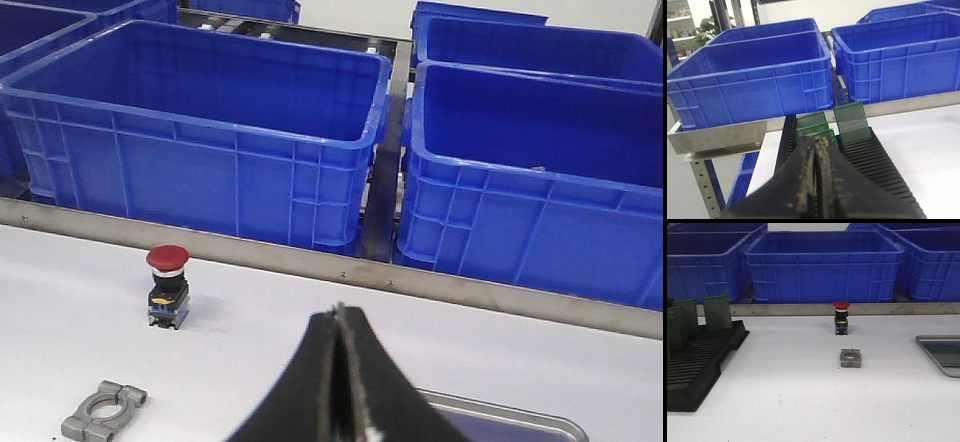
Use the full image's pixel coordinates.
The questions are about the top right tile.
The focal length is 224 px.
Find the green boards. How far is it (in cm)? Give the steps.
Location: (853, 122)
Endpoints: (847, 104), (856, 141)
Size in pixels = √((856 - 847)² + (141 - 104)²) = 38 px
Actual size ≈ 7.5 cm
Depth = focal length × actual size / size in pixels = 224 × 7.5 / 38 = 44.2 cm
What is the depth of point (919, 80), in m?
0.587
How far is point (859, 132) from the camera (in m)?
0.444
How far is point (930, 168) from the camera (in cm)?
38.8
